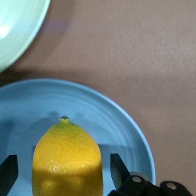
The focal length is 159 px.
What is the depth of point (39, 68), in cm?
15.9
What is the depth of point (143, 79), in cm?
15.2
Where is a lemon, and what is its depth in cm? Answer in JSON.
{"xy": [66, 159], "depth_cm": 11.1}
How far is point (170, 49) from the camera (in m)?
0.145
